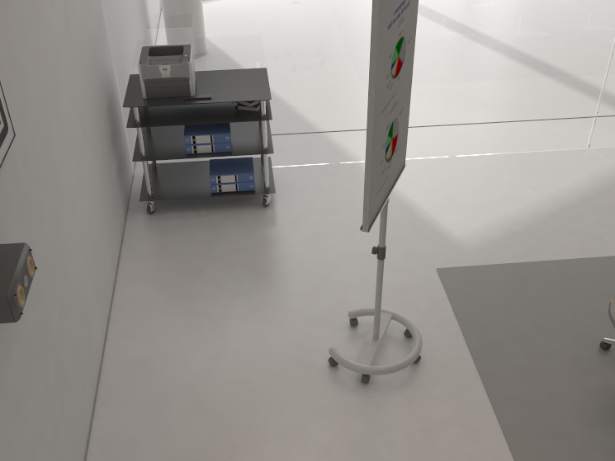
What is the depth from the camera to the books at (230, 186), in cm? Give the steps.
Opposite edges: (210, 188), (254, 186)
True span across the line of sight ≈ 32.7 cm
Span in the image = √((254 − 210)² + (188 − 186)²) = 44 px
Focal length ≈ 730 px
Depth = focal length × true span ÷ span in the image = 730 × 32.7 ÷ 44 = 542.5 cm
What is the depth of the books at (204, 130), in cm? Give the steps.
Opposite edges: (184, 132), (230, 132)
True span across the line of sight ≈ 32.9 cm
Span in the image = 230 − 184 = 46 px
Depth = focal length × true span ÷ span in the image = 730 × 32.9 ÷ 46 = 522.1 cm
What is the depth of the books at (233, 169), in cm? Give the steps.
Opposite edges: (209, 171), (253, 169)
True span across the line of sight ≈ 32.8 cm
Span in the image = √((253 − 209)² + (171 − 169)²) = 44 px
Depth = focal length × true span ÷ span in the image = 730 × 32.8 ÷ 44 = 544.2 cm
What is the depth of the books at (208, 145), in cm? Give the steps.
Opposite edges: (185, 145), (231, 143)
True span across the line of sight ≈ 33.0 cm
Span in the image = √((231 − 185)² + (145 − 143)²) = 46 px
Depth = focal length × true span ÷ span in the image = 730 × 33.0 ÷ 46 = 523.7 cm
